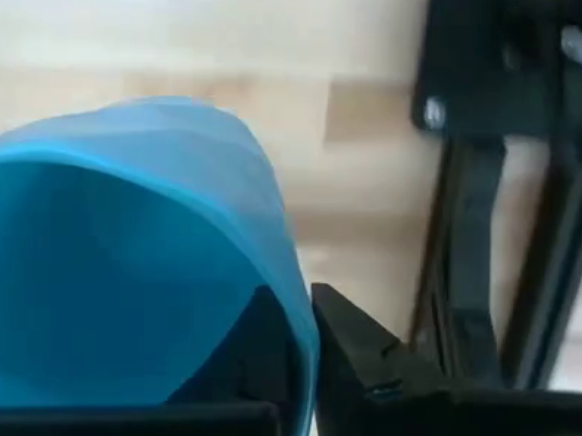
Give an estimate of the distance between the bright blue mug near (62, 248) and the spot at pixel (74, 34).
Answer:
12.8 cm
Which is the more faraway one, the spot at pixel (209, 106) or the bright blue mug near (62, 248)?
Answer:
the spot at pixel (209, 106)
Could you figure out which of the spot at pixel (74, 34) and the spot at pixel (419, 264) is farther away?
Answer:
the spot at pixel (419, 264)
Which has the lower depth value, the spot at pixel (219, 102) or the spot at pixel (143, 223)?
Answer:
the spot at pixel (143, 223)
